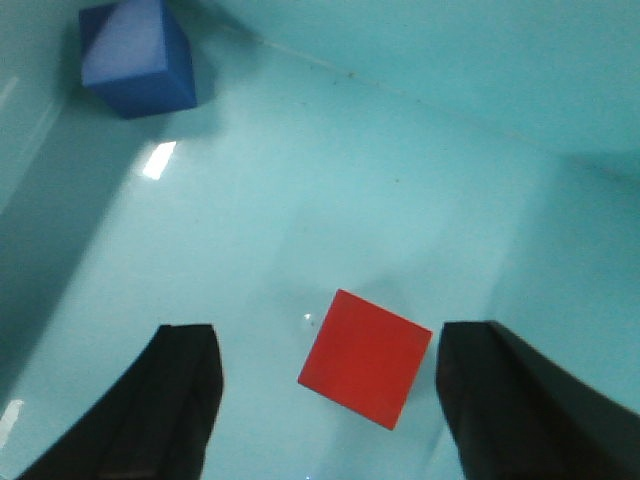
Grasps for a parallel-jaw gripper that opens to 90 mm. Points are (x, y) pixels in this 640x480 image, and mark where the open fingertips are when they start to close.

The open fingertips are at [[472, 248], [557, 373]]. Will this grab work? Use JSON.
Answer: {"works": false, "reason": "misses"}

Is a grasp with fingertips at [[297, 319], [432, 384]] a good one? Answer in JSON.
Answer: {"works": true}

